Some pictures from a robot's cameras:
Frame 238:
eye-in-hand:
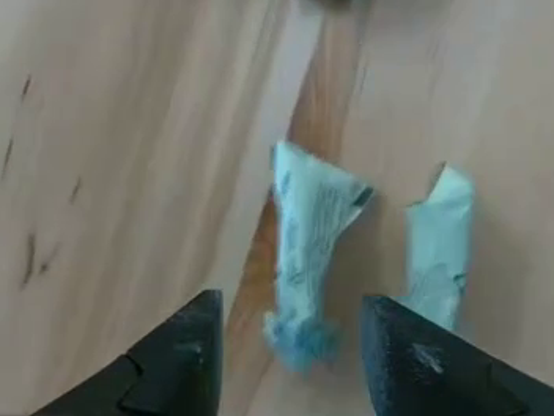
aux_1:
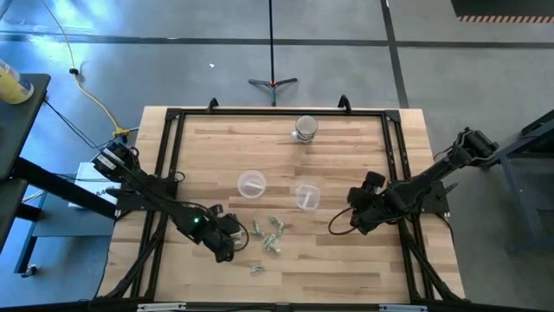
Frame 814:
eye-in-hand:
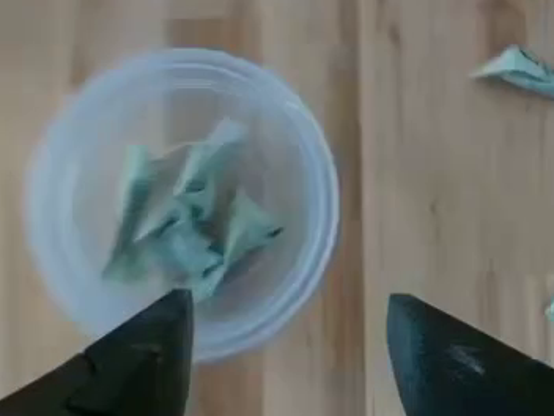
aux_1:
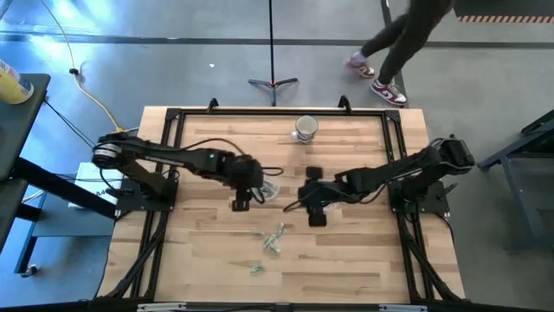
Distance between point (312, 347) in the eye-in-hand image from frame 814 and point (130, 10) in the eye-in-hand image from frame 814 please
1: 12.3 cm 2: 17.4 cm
2
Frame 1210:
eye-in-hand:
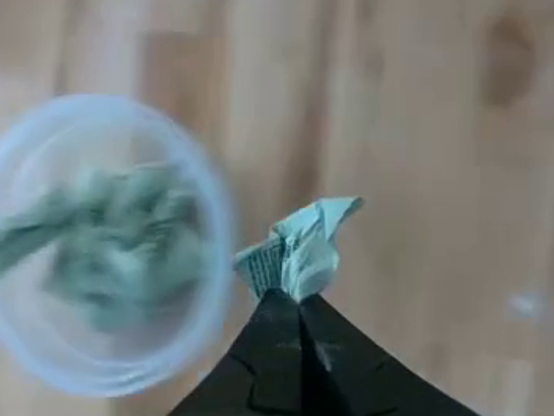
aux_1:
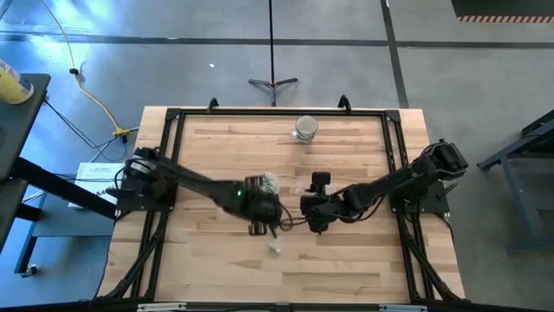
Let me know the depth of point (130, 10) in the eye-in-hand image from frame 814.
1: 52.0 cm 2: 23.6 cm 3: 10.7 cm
2
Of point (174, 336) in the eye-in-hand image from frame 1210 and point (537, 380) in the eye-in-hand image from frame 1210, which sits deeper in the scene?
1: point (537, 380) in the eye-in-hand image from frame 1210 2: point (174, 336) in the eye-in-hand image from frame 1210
2
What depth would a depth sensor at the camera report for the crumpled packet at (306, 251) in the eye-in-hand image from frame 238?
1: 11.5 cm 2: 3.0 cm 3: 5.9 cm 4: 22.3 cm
1
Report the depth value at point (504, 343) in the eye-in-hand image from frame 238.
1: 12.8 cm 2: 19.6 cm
1
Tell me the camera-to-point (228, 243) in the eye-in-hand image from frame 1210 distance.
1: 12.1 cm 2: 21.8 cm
2
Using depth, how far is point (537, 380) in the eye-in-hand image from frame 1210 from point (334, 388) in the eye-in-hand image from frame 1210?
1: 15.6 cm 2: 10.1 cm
1
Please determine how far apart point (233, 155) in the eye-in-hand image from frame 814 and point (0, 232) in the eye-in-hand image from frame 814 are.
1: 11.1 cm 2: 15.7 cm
1
